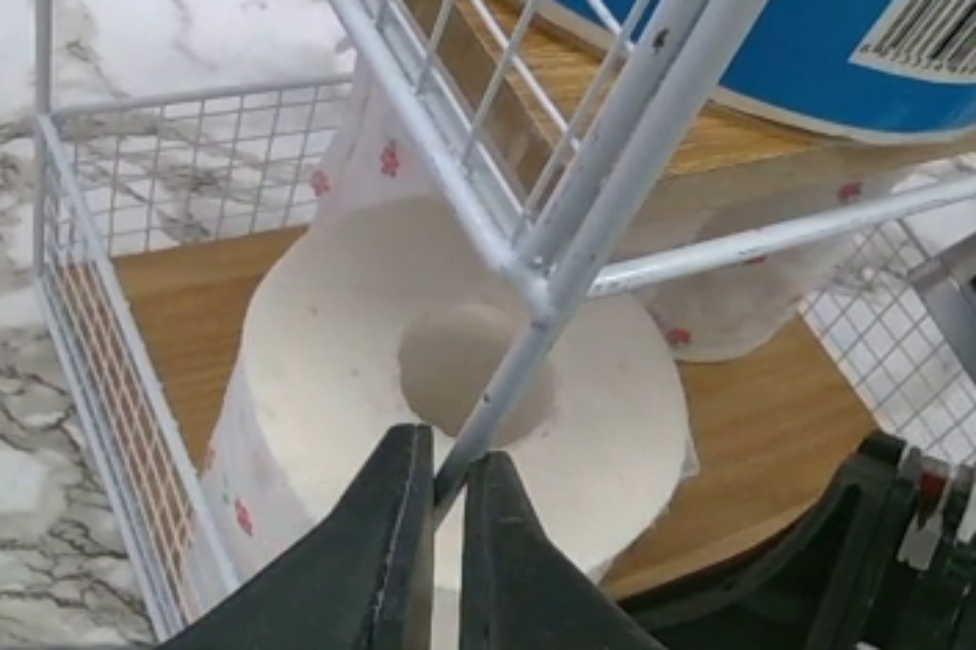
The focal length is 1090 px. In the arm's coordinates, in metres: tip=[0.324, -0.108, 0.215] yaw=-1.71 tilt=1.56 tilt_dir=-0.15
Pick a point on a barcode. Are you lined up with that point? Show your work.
Barcode: at (949, 26)
Spot straight below the gripper: (458, 478)
Offset right in the image ≈ 0.034 m
Offset up in the image ≈ 0.023 m
Image right, in the arm's axes = (cos(yaw), sin(yaw)) = (cos(-1.71), sin(-1.71)) = (-0.139, -0.990)
Image up, in the arm's axes = (-sin(yaw), cos(yaw)) = (0.990, -0.139)
Move = offset right × image right + offset up × image up = 0.034 × (-0.139, -0.990) + 0.023 × (0.990, -0.139) = (0.018, -0.037) m
New position = tip + move = (0.324, -0.108) + (0.018, -0.037) = (0.342, -0.145) m
Length of the move = √(0.018² + (-0.037)²) = 0.041 m
Lined up (within 0.02 m)? 0.041 ≥ 0.02, so no
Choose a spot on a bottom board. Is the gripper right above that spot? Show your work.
Bottom board: at (778, 419)
Spot straight below the gripper: (458, 478)
Offset right in the image ≈ 0.188 m
Offset up in the image ≈ 0.172 m
Image right, in the arm's axes = (cos(yaw), sin(yaw)) = (cos(-1.71), sin(-1.71)) = (-0.139, -0.990)
Image up, in the arm's axes = (-sin(yaw), cos(yaw)) = (0.990, -0.139)
Move = offset right × image right + offset up × image up = 0.188 × (-0.139, -0.990) + 0.172 × (0.990, -0.139) = (0.144, -0.210) m
New position = tip + move = (0.324, -0.108) + (0.144, -0.210) = (0.468, -0.318) m
Length of the move = √(0.144² + (-0.210)²) = 0.255 m
Lined up (within 0.02 m)? 0.255 ≥ 0.02, so no
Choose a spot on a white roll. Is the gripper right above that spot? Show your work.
White roll: at (377, 327)
Spot straight below the gripper: (458, 478)
Offset right in the image ≈ 0.000 m
Offset up in the image ≈ 0.078 m
Image right, in the arm's axes = (cos(yaw), sin(yaw)) = (cos(-1.71), sin(-1.71)) = (-0.139, -0.990)
Image up, in the arm's axes = (-sin(yaw), cos(yaw)) = (0.990, -0.139)
Move = offset right × image right + offset up × image up = 0.000 × (-0.139, -0.990) + 0.078 × (0.990, -0.139) = (0.077, -0.011) m
New position = tip + move = (0.324, -0.108) + (0.077, -0.011) = (0.401, -0.119) m
Length of the move = √(0.077² + (-0.011)²) = 0.078 m
Lined up (within 0.02 m)? 0.078 ≥ 0.02, so no
